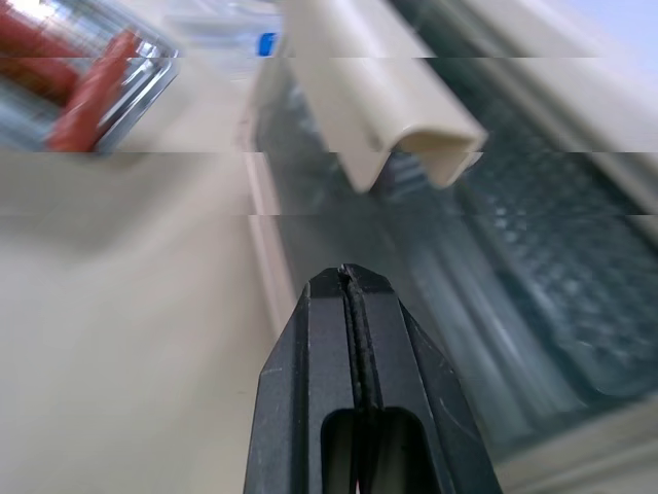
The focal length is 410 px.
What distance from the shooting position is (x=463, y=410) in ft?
0.199

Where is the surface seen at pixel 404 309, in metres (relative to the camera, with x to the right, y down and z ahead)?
(0.015, 0.011, 0.074)

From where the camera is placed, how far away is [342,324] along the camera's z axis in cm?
6.9

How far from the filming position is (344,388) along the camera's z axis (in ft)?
0.193

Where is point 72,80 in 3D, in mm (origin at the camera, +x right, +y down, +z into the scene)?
(-167, -111, 267)

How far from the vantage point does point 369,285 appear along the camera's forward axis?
8.0 centimetres

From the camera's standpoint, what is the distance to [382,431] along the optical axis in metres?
0.060

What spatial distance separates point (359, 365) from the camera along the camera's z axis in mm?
67

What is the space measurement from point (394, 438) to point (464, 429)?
10mm

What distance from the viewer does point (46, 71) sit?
26.4 cm

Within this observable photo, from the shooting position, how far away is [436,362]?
2.60 inches

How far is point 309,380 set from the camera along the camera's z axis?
0.197 ft

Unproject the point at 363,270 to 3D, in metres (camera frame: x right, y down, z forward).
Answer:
(0.009, 0.005, 0.092)
